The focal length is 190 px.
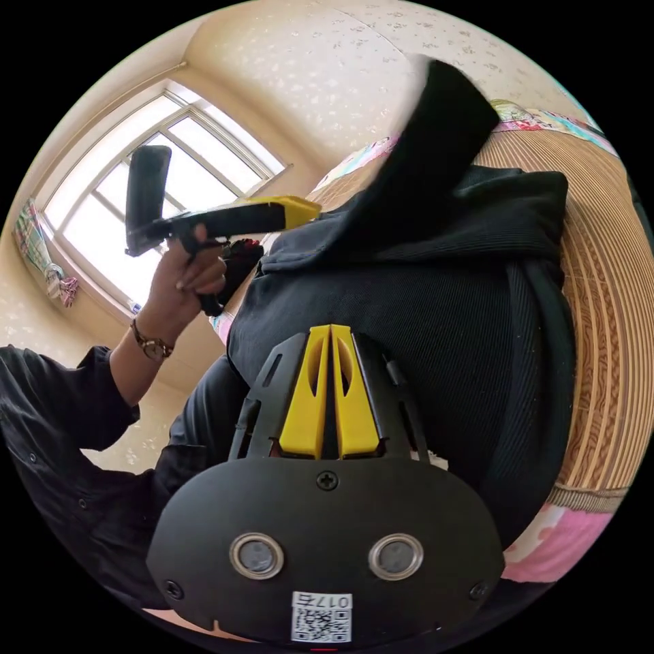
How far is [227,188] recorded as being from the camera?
1.26 m

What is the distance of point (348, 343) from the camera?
0.11 meters

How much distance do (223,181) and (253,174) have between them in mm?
300

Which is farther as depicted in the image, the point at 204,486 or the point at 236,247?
the point at 236,247

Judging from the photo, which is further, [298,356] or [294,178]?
[294,178]

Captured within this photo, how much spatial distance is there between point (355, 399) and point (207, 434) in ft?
1.14

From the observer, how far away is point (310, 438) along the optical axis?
0.06 metres

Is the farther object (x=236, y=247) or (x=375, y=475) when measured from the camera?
(x=236, y=247)

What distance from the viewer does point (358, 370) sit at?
0.293 ft

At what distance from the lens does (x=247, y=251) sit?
65.3cm

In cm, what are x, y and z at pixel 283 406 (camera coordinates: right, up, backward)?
(-1.8, -2.9, -7.2)

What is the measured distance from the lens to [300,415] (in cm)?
6.9

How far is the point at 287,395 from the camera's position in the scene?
0.08m

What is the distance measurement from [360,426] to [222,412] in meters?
0.34

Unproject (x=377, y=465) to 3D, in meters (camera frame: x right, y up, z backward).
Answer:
(0.014, -0.038, -0.047)

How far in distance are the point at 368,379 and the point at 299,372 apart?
0.03 metres

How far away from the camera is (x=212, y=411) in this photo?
1.007ft
